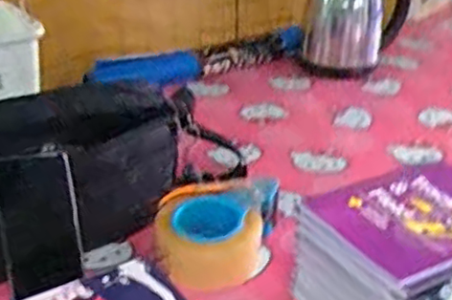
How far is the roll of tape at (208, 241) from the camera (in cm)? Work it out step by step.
Opposite edges: (153, 224), (274, 223)
Physical span ~ 14.2 cm
Apparent span = sqrt((274 - 153)**2 + (224 - 223)**2) = 121 px
Focal length ~ 670 px
Depth = focal length * physical span / apparent span = 670 * 14.2 / 121 = 78.6 cm
